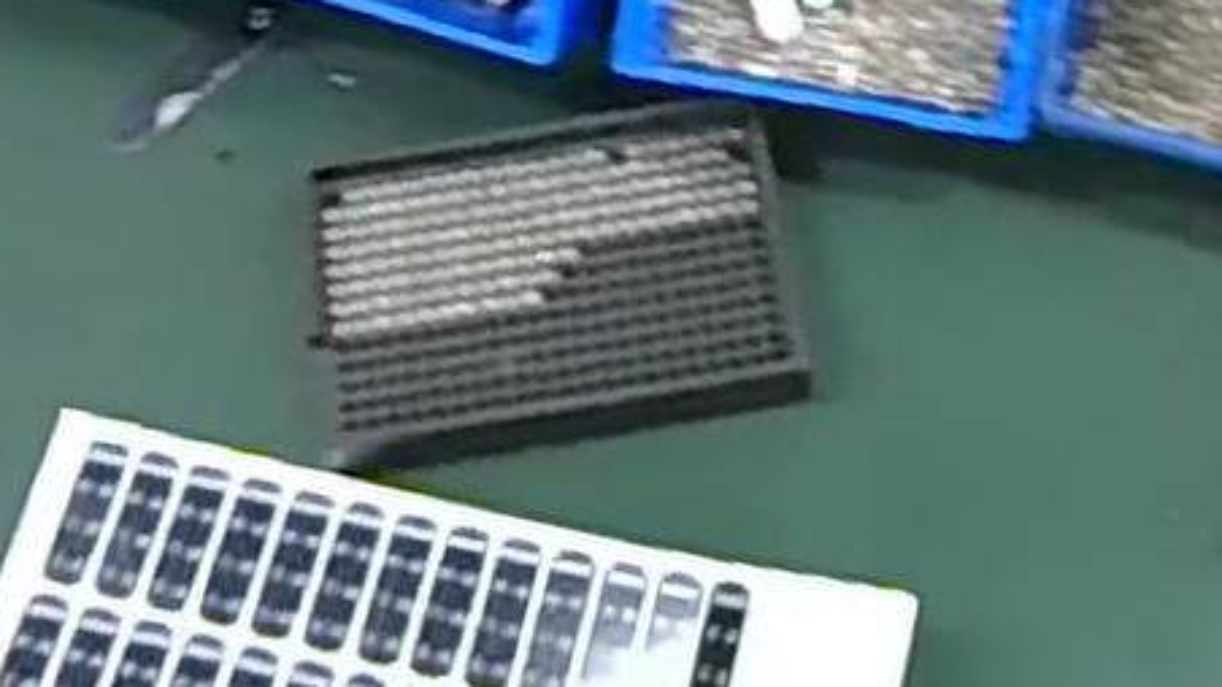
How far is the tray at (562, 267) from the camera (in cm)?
56.2
